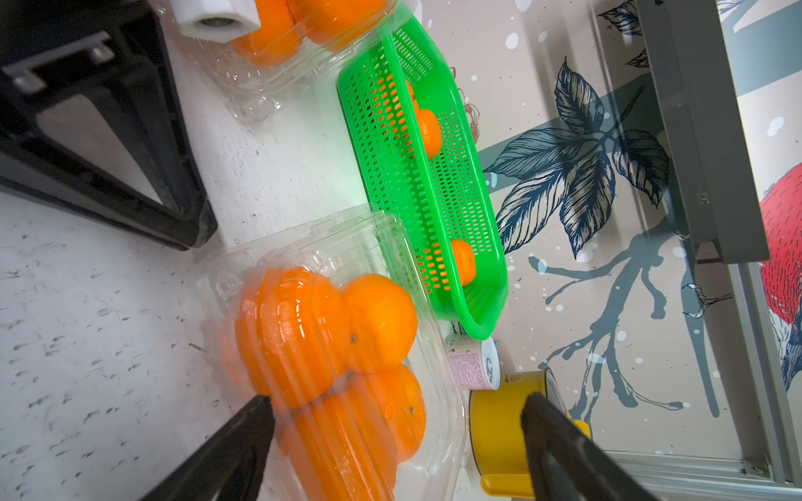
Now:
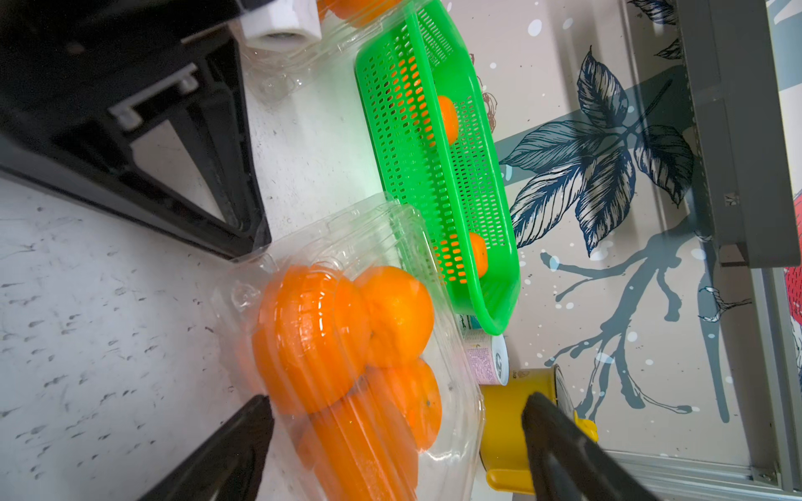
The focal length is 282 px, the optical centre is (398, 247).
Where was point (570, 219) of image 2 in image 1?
[555, 223]
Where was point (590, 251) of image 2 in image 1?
[576, 253]
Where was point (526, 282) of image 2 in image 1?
[515, 286]
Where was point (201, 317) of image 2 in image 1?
[185, 333]
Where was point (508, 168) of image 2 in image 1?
[493, 176]
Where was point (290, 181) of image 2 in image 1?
[274, 198]
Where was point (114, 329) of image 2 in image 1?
[98, 349]
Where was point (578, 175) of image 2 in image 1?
[560, 180]
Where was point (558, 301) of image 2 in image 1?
[548, 303]
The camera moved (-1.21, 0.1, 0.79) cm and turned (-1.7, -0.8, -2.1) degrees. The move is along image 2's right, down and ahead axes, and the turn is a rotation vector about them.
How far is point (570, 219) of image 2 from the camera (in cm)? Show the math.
Same point in image 1: (555, 223)
Lens distortion: small
With the camera's turn undone = (555, 223) rotated by (1.7, 0.8, 2.1) degrees = (562, 220)
Parallax in x = 562 - 570 = -8 px, too small to triangulate
Depth by eye: about 54.3 cm
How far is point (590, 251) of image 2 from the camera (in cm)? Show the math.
Same point in image 1: (576, 253)
Lens distortion: small
With the camera's turn undone = (576, 253) rotated by (1.7, 0.8, 2.1) degrees = (581, 251)
Parallax in x = 581 - 590 = -9 px, too small to triangulate
Depth by eye: about 53.9 cm
